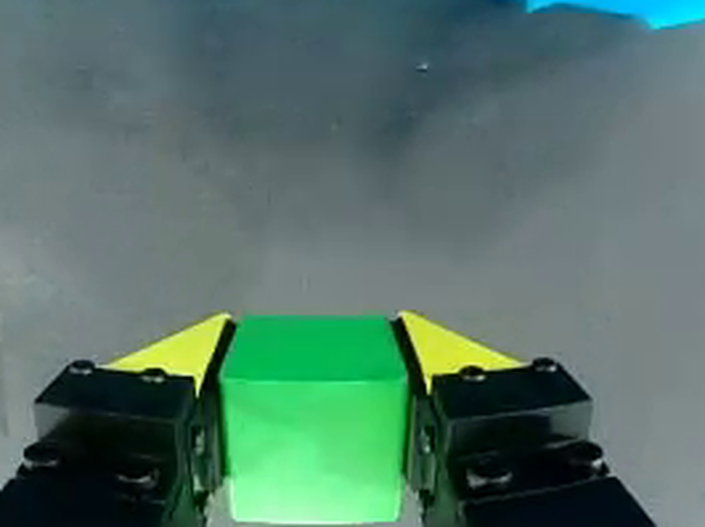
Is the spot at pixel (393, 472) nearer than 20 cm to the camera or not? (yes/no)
Yes.
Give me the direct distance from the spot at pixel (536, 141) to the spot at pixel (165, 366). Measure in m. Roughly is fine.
About 0.10 m.
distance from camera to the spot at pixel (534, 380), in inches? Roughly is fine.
About 4 in.
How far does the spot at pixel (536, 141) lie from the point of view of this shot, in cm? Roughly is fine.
About 14 cm.
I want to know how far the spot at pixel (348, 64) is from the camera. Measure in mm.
About 129 mm.
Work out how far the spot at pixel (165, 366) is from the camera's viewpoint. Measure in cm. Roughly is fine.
About 9 cm.
